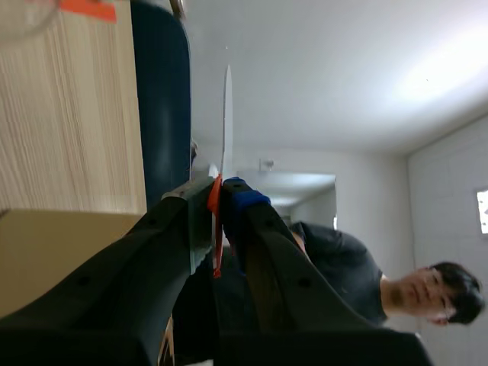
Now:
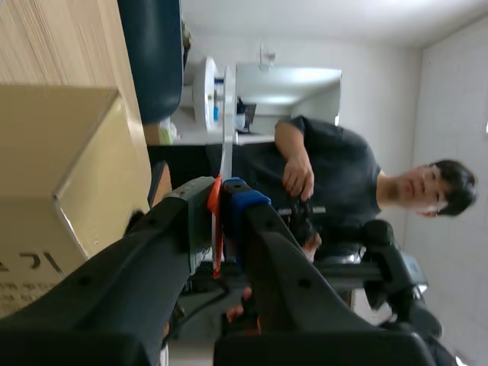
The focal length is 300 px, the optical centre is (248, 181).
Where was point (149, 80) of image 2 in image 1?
[159, 192]
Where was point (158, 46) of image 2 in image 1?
[170, 165]
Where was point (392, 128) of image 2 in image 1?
[390, 229]
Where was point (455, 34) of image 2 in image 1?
[434, 145]
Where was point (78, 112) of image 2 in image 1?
[108, 239]
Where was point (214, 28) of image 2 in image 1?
[218, 139]
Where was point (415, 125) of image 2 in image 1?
[412, 226]
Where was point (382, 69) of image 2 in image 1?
[373, 174]
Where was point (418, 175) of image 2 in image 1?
[419, 279]
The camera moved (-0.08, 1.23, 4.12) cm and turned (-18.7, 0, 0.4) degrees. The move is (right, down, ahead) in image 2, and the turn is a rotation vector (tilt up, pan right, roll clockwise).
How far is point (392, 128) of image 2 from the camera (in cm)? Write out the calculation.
In image 1: (390, 229)
Lens distortion: small
Without the rotation = (390, 229) rotated by (18.7, 0, -0.4) degrees = (390, 129)
Parallax in x = 390 - 392 = -2 px, too small to triangulate
Depth by eye ≈ 265.2 cm
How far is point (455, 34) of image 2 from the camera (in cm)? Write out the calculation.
In image 1: (434, 145)
Lens distortion: small
Without the rotation = (434, 145) rotated by (18.7, 0, -0.4) degrees = (452, 36)
Parallax in x = 452 - 455 = -3 px, too small to triangulate
Depth by eye ≈ 222.0 cm
